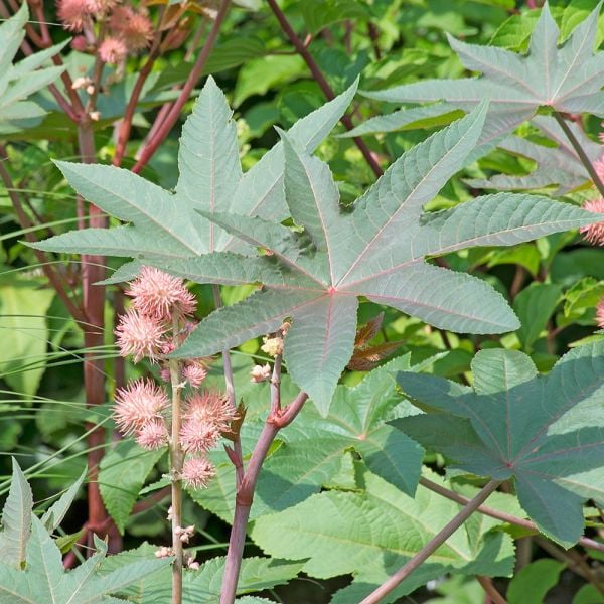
How far does the pink spiky seed pod @ column 160, row 294 extend at its longest (mm)? Roughly is fine.
=> 33 mm
how far the pink flower cluster @ column 152, row 400 from the red stem @ column 93, row 340
Give it in mm. Roughly is fine.
=> 463 mm
Distance from the pink spiky seed pod @ column 160, row 294 to the plant branch @ column 177, row 476 (mm)? Roughly is fine.
=> 88 mm
What's the end-to-end length of the pink flower cluster @ column 152, row 400 (mm)? Roughly is fine.
=> 109 mm
What's farther from the viewpoint: the plant branch @ column 177, row 476 or the red stem @ column 93, row 340?
=> the red stem
